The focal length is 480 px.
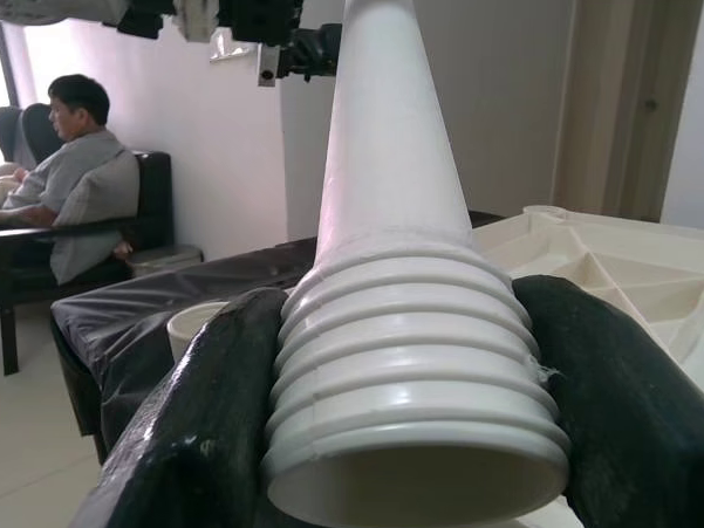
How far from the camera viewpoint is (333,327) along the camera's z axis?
68 mm

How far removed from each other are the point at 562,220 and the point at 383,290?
1.742 feet

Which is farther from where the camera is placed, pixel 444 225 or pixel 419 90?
pixel 419 90

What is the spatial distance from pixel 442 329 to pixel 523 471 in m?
0.024

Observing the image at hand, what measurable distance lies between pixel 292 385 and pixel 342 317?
0.012m

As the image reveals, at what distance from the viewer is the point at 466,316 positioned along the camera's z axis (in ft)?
0.220

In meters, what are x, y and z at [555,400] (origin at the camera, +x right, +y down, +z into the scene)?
(0.029, 0.020, 0.068)

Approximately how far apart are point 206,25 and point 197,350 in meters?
0.179

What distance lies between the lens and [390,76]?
0.409 feet

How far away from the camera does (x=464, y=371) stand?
6.0 centimetres

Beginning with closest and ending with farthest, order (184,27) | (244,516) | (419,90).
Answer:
(244,516) → (419,90) → (184,27)

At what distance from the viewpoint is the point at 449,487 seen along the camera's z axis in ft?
0.249

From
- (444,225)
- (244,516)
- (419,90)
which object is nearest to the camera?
(244,516)

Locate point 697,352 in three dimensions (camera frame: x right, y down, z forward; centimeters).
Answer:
(19.9, 5.1, 27.0)

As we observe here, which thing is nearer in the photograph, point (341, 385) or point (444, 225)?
point (341, 385)

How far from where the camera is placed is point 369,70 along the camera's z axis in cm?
13.1

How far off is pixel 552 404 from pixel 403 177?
49mm

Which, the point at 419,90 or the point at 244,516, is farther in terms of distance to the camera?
the point at 419,90

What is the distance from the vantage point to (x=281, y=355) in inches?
2.83

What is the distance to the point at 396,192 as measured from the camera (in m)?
0.090

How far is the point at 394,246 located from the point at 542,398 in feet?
0.099

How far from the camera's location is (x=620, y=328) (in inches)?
2.60

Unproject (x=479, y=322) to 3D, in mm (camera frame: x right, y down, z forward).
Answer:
(18, 8, 67)
